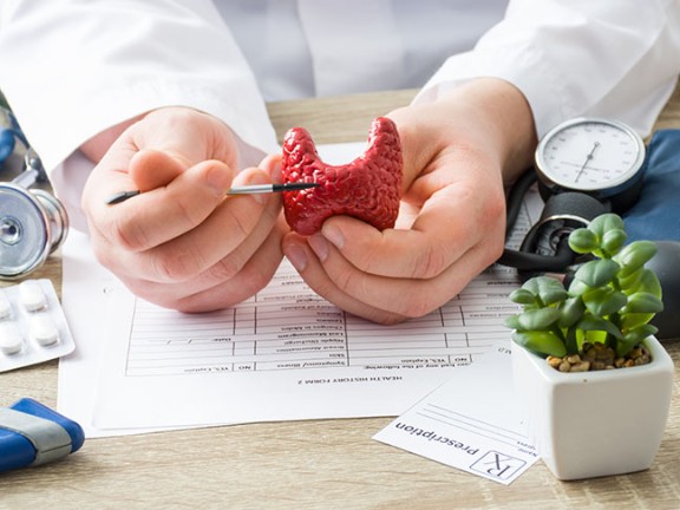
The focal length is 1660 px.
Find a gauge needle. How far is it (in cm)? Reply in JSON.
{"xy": [587, 161], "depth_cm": 93.3}
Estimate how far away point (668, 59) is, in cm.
107.3
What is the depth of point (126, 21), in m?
1.037
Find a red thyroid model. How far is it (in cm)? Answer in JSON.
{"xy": [344, 182], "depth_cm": 80.1}
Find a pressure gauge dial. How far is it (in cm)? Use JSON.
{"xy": [592, 161], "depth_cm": 93.3}
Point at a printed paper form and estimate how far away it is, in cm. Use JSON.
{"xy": [257, 354], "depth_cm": 83.6}
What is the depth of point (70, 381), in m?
0.821
